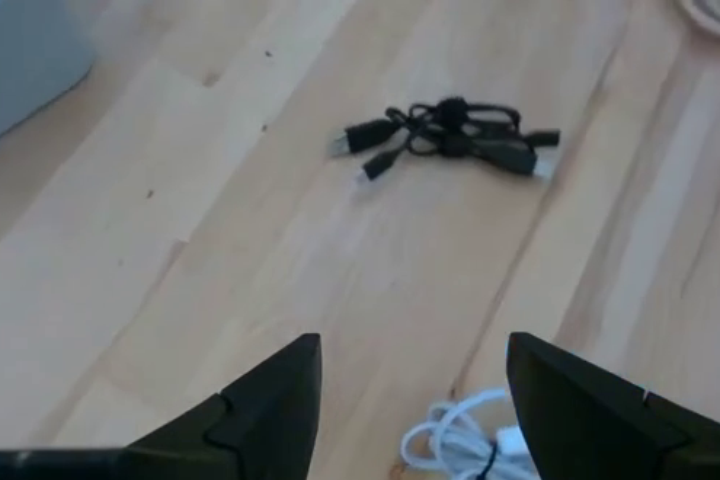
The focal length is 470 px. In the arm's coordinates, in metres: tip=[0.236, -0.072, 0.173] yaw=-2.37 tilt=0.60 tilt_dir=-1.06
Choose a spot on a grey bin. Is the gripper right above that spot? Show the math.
Grey bin: at (10, 57)
Where the gripper would land: (333, 365)
Offset right in the image ≈ -0.187 m
Offset up in the image ≈ 0.165 m
Image right, in the arm's axes = (cos(yaw), sin(yaw)) = (cos(-2.37), sin(-2.37)) = (-0.717, -0.697)
Image up, in the arm's axes = (-sin(yaw), cos(yaw)) = (0.697, -0.717)
Move = offset right × image right + offset up × image up = -0.187 × (-0.717, -0.697) + 0.165 × (0.697, -0.717) = (0.249, 0.012) m
Goal = tip + move = (0.236, -0.072) + (0.249, 0.012) = (0.485, -0.060) m
Distance to move = √(0.249² + 0.012²) = 0.249 m
Lined up (within 0.02 m)? 0.249 ≥ 0.02, so no
